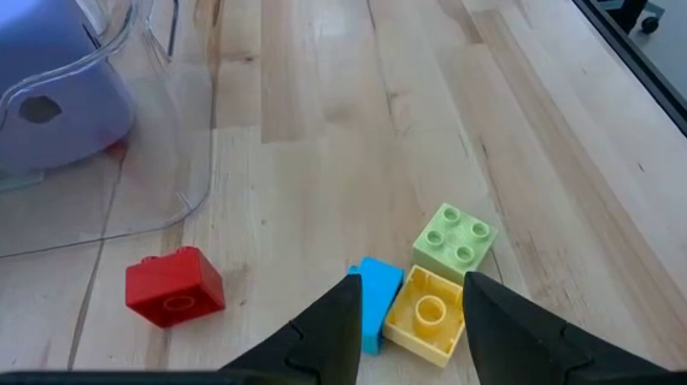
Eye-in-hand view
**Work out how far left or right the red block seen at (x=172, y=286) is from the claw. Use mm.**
Should be 99 mm to the left.

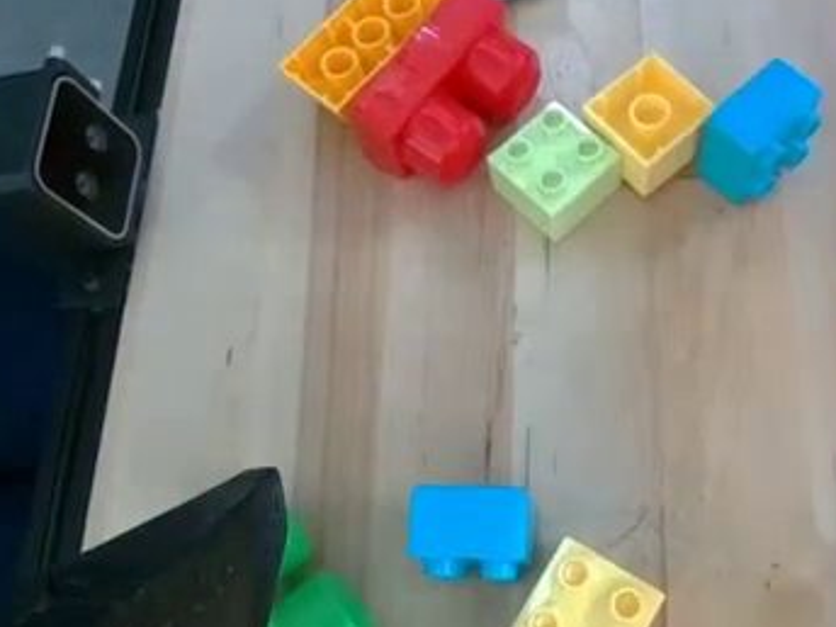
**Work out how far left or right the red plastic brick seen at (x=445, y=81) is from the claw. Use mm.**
Should be 34 mm to the left.

